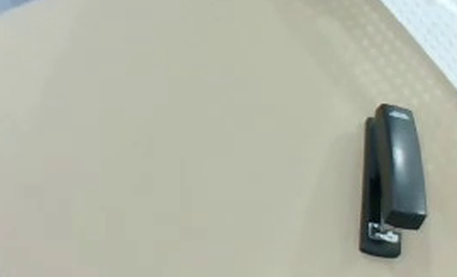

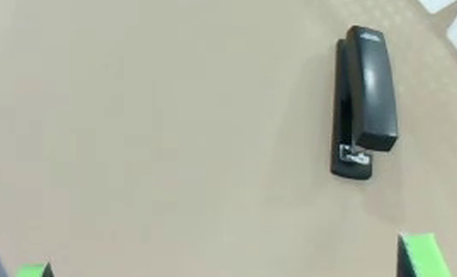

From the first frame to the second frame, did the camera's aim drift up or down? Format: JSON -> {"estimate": "down"}
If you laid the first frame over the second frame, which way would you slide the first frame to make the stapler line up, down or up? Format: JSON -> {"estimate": "up"}
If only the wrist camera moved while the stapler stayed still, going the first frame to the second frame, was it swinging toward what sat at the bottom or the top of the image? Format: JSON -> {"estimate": "the bottom"}
